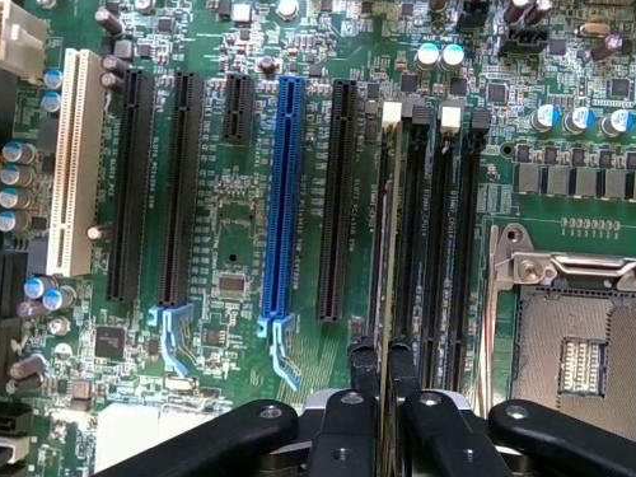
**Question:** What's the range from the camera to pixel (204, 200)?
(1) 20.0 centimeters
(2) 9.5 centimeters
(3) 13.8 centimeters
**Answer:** 1

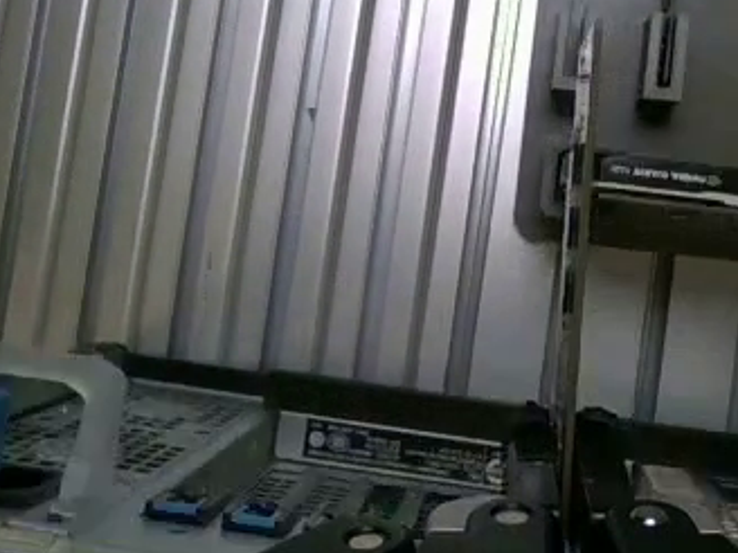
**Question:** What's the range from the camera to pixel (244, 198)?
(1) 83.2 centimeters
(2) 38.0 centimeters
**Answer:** 2

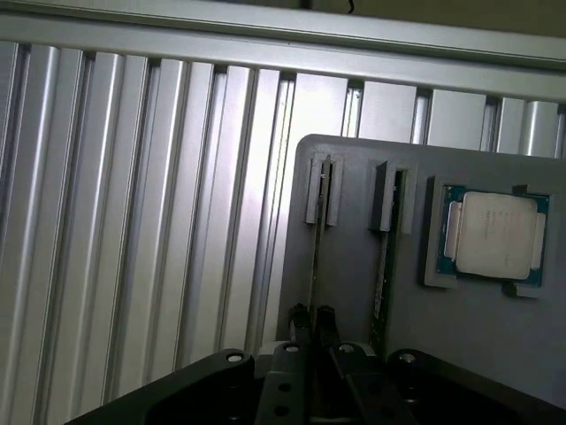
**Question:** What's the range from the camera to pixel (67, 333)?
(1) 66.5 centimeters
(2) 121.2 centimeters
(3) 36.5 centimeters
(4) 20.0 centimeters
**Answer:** 4

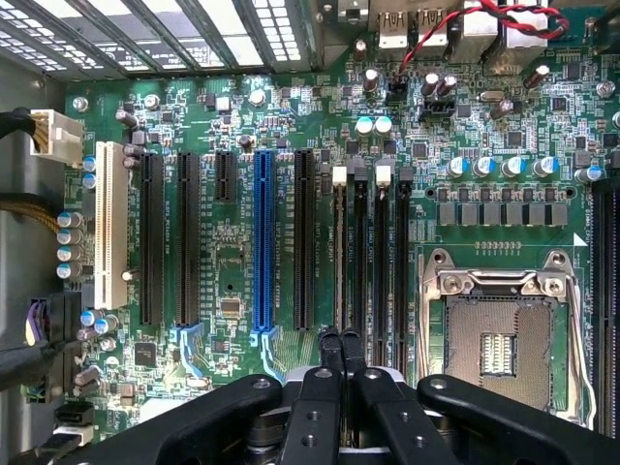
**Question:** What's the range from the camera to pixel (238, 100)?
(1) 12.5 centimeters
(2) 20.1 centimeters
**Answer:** 2

